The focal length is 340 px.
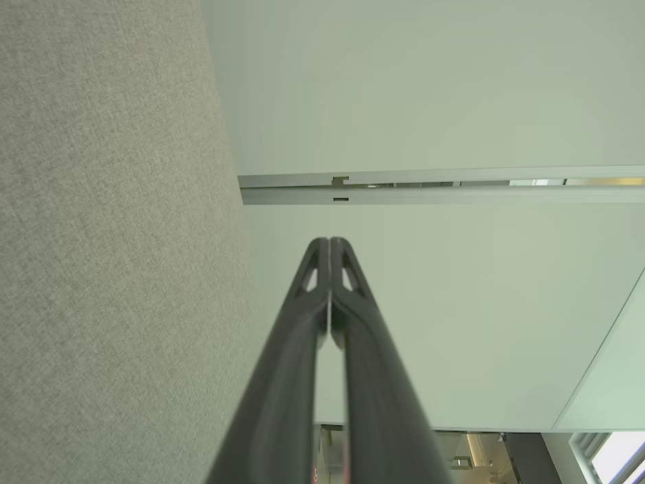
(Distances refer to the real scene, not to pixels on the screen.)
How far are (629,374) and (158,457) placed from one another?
142.9 centimetres

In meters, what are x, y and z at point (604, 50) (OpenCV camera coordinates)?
(0.510, -0.346, 0.563)

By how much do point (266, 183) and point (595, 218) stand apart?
0.77m

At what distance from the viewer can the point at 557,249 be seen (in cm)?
80.4

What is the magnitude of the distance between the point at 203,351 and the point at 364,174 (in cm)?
52.2

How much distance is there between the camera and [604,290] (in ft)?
2.86

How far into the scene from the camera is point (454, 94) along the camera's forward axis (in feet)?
2.04

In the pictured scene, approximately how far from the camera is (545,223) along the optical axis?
0.77 metres

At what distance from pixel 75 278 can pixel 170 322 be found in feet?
0.32

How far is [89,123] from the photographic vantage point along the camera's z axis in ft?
0.60

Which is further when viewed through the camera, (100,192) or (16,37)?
(100,192)

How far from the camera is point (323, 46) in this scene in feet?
1.93

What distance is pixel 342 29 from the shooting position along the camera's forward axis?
22.44 inches

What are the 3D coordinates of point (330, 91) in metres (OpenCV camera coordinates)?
(0.016, -0.293, 0.629)

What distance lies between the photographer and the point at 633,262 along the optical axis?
2.680 feet

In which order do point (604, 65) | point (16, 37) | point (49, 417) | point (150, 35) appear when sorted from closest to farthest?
point (16, 37)
point (49, 417)
point (150, 35)
point (604, 65)

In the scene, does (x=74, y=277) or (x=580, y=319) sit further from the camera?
(x=580, y=319)

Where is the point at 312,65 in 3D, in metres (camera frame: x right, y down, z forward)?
(-0.017, -0.332, 0.605)

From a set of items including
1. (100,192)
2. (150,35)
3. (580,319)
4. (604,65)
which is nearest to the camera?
(100,192)

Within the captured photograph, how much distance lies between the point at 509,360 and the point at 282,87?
102.0cm

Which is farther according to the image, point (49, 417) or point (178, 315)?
point (178, 315)

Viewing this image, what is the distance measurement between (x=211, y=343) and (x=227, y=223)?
130 mm

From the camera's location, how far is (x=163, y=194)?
25.1 centimetres
